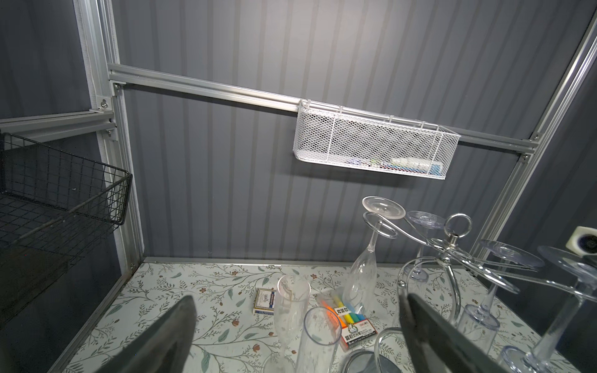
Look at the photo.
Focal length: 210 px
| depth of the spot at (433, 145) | 21 in. |
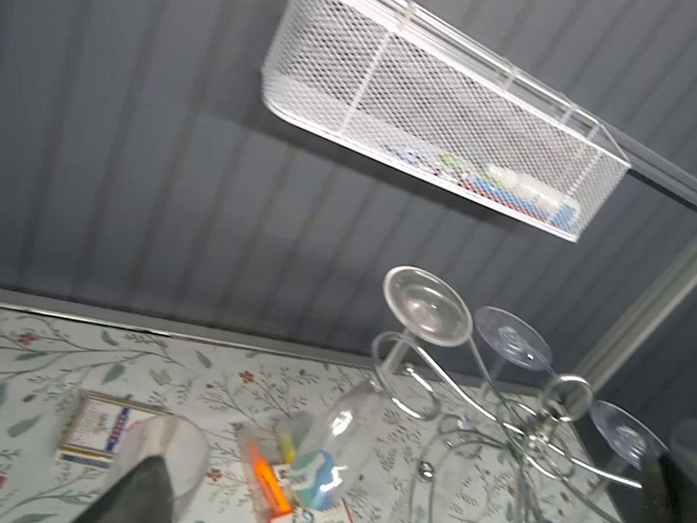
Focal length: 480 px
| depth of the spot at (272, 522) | 21 in. |
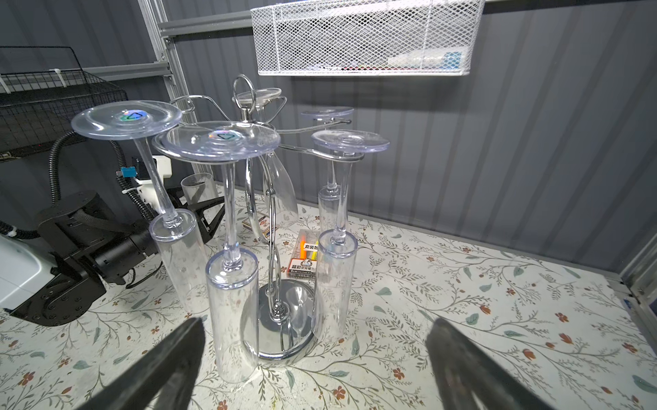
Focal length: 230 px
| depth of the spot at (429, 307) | 16 in. |
